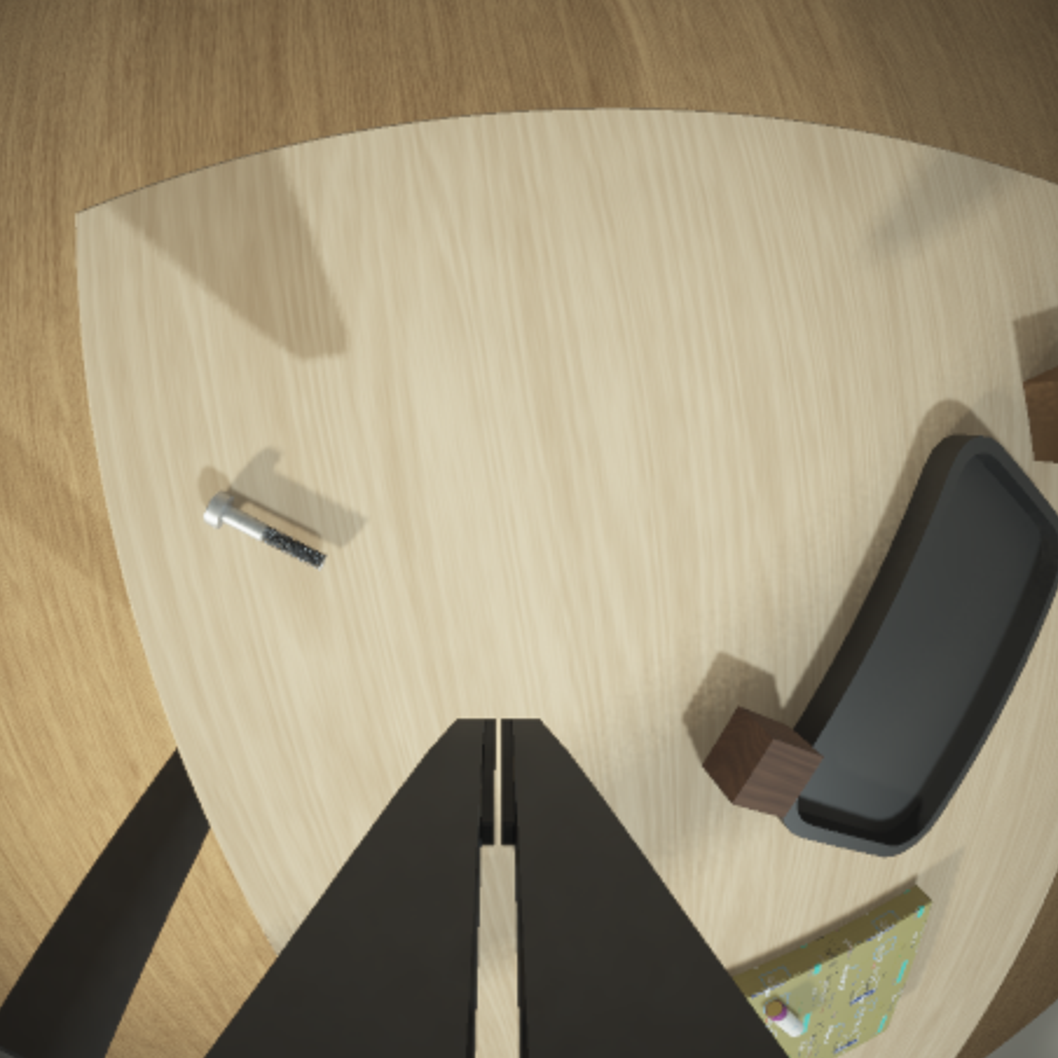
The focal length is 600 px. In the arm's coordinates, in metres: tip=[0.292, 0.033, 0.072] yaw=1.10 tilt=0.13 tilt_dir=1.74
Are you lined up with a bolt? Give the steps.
Bolt: pixel (258, 527)
Spot straight below the gripper: (470, 601)
Gap right in the image ~ -0.064 m
Gap up in the image ~ 0.026 m
Image right, in the arm's axes = (cos(yaw), sin(yaw)) = (cos(1.10), sin(1.10)) = (0.454, 0.891)
Image up, in the arm's axes = (-sin(yaw), cos(yaw)) = (-0.891, 0.454)
Move = gap right * image right + gap up * image up = -0.064 * (0.454, 0.891) + 0.026 * (-0.891, 0.454) = (-0.052, -0.045) m
New position = tip + move = (0.292, 0.033) + (-0.052, -0.045) = (0.240, -0.012) m
Length of the move = sqrt((-0.052)**2 + (-0.045)**2) = 0.069 m
Lined up (within 0.02 m)? 0.069 >= 0.02, so no
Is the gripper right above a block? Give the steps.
Block: pixel (761, 764)
Spot straight below the gripper: (470, 601)
Gap right in the image ~ 0.097 m
Gap up in the image ~ -0.056 m
Image right, in the arm's axes = (cos(yaw), sin(yaw)) = (cos(1.10), sin(1.10)) = (0.454, 0.891)
Image up, in the arm's axes = (-sin(yaw), cos(yaw)) = (-0.891, 0.454)
Move = gap right * image right + gap up * image up = 0.097 * (0.454, 0.891) + (-0.056) * (-0.891, 0.454) = (0.094, 0.061) m
New position = tip + move = (0.292, 0.033) + (0.094, 0.061) = (0.386, 0.094) m
Length of the move = sqrt(0.094**2 + 0.061**2) = 0.112 m
Lined up (within 0.02 m)? 0.112 >= 0.02, so no
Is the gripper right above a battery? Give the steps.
Battery: pixel (785, 1019)
Spot straight below the gripper: (470, 601)
Gap right in the image ~ 0.161 m
Gap up in the image ~ -0.241 m
Image right, in the arm's axes = (cos(yaw), sin(yaw)) = (cos(1.10), sin(1.10)) = (0.454, 0.891)
Image up, in the arm's axes = (-sin(yaw), cos(yaw)) = (-0.891, 0.454)
Move = gap right * image right + gap up * image up = 0.161 * (0.454, 0.891) + (-0.241) * (-0.891, 0.454) = (0.288, 0.034) m
New position = tip + move = (0.292, 0.033) + (0.288, 0.034) = (0.580, 0.067) m
Length of the move = sqrt(0.288**2 + 0.034**2) = 0.290 m
Lined up (within 0.02 m)? 0.290 >= 0.02, so no
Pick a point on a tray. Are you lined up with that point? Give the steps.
Tray: pixel (930, 651)
Spot straight below the gripper: (470, 601)
Gap right in the image ~ 0.201 m
Gap up in the image ~ -0.035 m
Image right, in the arm's axes = (cos(yaw), sin(yaw)) = (cos(1.10), sin(1.10)) = (0.454, 0.891)
Image up, in the arm's axes = (-sin(yaw), cos(yaw)) = (-0.891, 0.454)
Move = gap right * image right + gap up * image up = 0.201 * (0.454, 0.891) + (-0.035) * (-0.891, 0.454) = (0.122, 0.163) m
New position = tip + move = (0.292, 0.033) + (0.122, 0.163) = (0.414, 0.196) m
Length of the move = sqrt(0.122**2 + 0.163**2) = 0.204 m
Lined up (within 0.02 m)? 0.204 >= 0.02, so no
